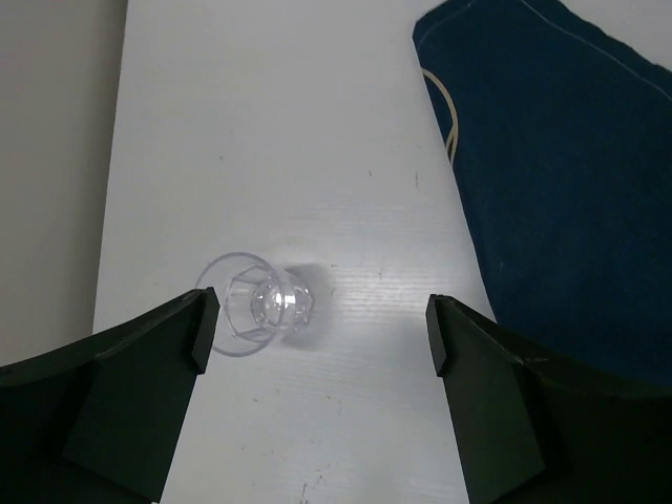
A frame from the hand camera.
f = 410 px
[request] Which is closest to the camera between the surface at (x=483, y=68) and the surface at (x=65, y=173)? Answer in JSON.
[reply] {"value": "surface at (x=483, y=68)"}
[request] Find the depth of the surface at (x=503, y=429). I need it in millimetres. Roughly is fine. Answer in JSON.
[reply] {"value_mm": 88}
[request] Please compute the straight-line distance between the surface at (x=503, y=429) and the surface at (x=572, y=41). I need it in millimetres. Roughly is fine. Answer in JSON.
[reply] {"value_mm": 395}
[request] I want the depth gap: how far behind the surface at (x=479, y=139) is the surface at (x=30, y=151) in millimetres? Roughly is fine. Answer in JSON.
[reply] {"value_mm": 66}
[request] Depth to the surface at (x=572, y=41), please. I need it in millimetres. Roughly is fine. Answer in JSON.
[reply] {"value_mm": 361}
